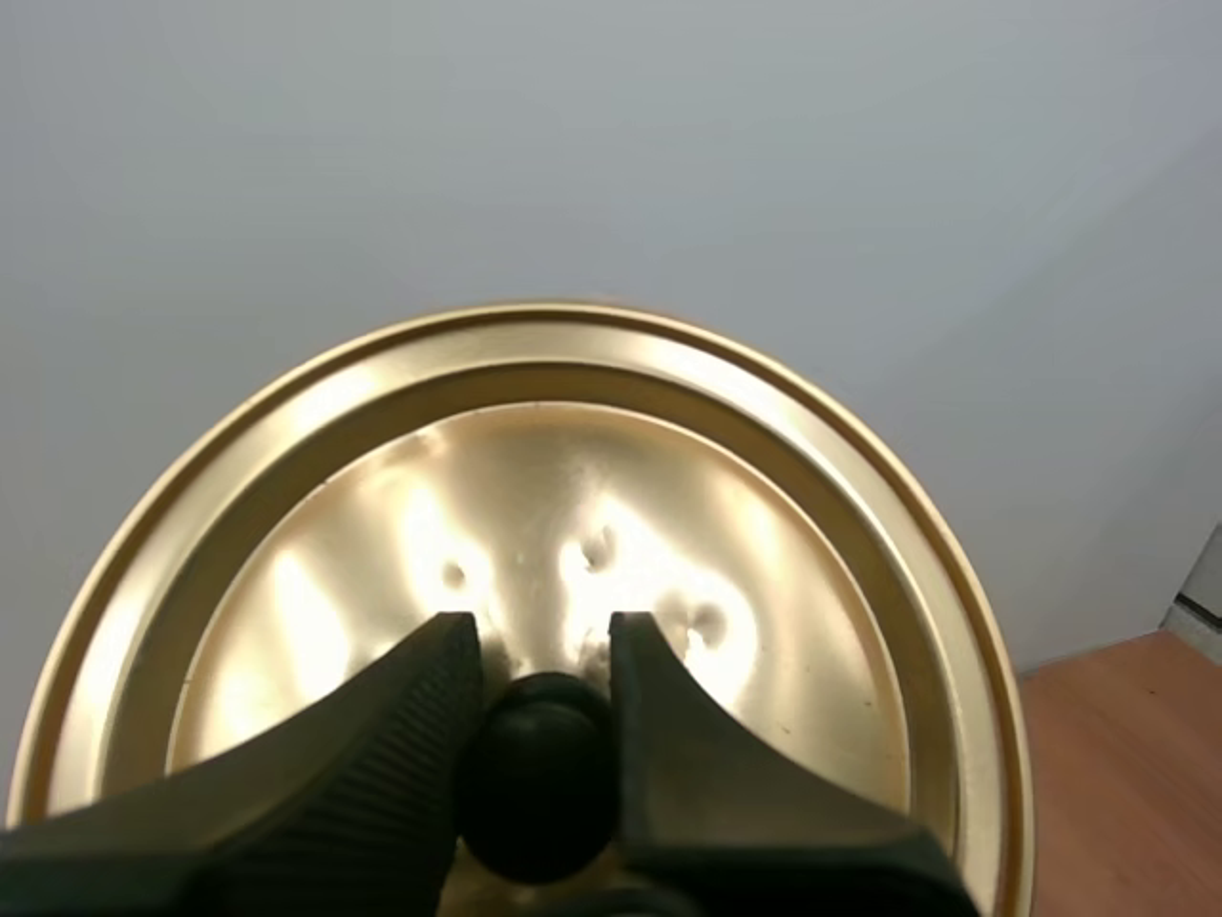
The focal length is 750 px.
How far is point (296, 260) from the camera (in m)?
0.28
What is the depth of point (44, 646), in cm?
32.0
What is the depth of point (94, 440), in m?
0.28
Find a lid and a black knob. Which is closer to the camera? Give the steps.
Lid: pixel (764, 537), depth ≈ 14.6 cm
Black knob: pixel (539, 774), depth ≈ 11.2 cm
Compare the depths: 11.2 < 14.6
Closer: black knob
